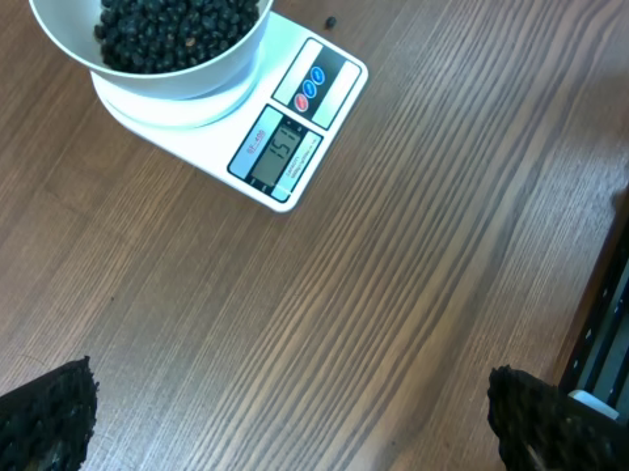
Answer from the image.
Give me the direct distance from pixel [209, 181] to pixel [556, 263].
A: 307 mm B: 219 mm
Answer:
A
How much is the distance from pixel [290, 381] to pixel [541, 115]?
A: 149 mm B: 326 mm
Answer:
B
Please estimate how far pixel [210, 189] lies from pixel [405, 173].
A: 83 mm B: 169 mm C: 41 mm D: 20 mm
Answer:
B
